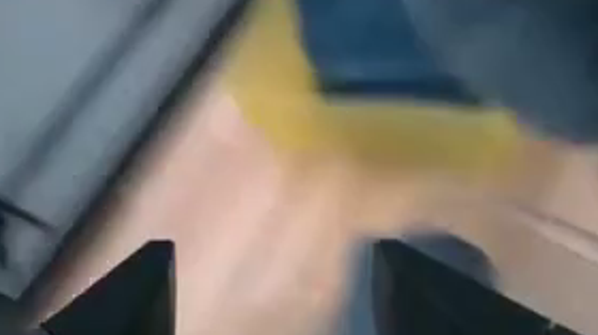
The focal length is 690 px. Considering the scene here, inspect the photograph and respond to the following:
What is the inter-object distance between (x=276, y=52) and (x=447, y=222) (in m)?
0.164

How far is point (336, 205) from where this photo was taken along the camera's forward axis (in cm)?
45.7

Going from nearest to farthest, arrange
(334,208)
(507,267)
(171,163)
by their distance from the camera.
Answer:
1. (507,267)
2. (334,208)
3. (171,163)

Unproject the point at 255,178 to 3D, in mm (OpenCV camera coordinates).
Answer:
(-32, 7, 485)

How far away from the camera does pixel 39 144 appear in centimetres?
184.4

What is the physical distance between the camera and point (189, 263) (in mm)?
458

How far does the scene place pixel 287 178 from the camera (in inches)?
18.83

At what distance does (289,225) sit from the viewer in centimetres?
45.8

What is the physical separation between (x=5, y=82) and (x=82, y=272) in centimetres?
176.3

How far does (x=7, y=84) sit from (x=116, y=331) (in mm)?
2155

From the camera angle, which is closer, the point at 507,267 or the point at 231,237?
the point at 507,267

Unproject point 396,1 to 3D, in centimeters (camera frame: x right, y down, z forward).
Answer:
(6.1, -10.8, 45.7)

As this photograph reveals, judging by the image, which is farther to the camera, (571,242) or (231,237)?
(231,237)

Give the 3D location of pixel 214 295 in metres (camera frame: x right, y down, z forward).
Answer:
(-0.055, 0.082, 0.440)

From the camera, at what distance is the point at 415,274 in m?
0.093

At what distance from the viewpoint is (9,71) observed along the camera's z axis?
206.1 centimetres

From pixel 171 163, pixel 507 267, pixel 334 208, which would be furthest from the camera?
pixel 171 163

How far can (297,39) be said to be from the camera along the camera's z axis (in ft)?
1.620

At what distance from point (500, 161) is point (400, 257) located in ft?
1.200

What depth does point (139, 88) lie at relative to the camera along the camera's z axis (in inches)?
73.89

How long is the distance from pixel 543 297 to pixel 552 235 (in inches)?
1.53

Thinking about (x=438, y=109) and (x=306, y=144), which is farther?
(x=306, y=144)

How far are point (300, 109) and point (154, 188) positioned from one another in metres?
0.131
